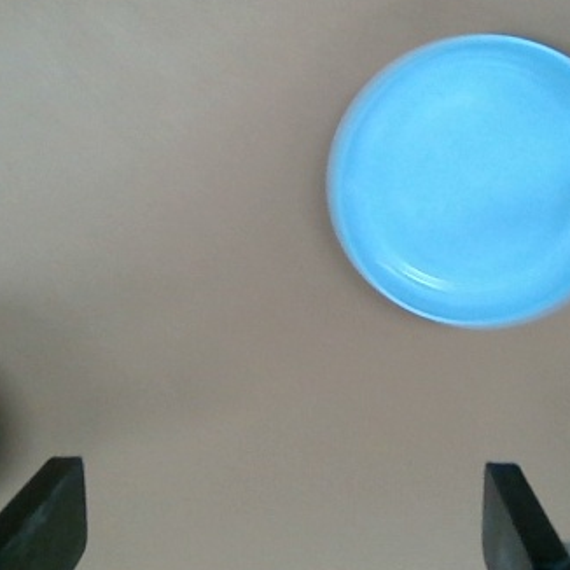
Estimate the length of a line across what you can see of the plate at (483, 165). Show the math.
True span ≈ 20.3 cm
Edges: (482, 35), (482, 326)
Apparent span = 326 - 35 = 291 px
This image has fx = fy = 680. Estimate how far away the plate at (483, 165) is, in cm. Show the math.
Distance = focal length · true span / apparent span = 680 · 20.3 / 291 = 47.4 cm
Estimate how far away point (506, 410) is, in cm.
52.4
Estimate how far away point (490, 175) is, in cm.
47.0
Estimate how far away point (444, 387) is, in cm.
52.4
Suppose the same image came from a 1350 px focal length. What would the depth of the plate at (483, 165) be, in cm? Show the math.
Distance = focal length · true span / apparent span = 1350 · 20.3 / 291 = 94.2 cm
